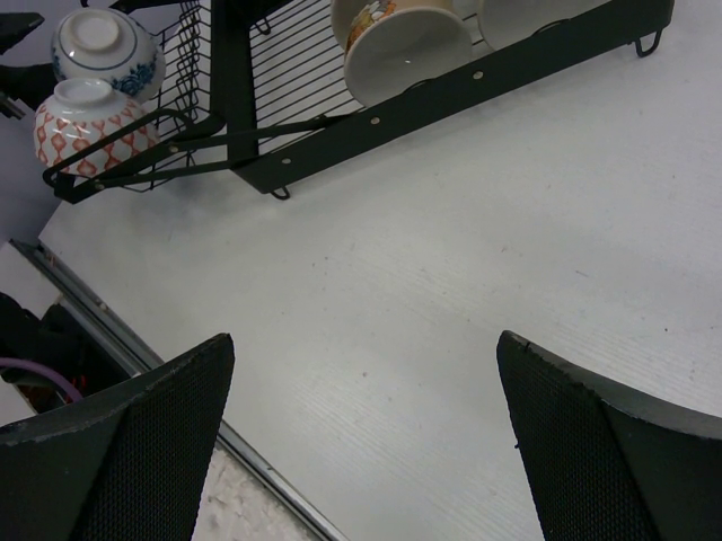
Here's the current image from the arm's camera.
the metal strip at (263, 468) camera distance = 397 millimetres
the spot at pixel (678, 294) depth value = 309 millimetres
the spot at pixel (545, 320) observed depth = 340 millimetres
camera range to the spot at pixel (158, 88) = 510 millimetres
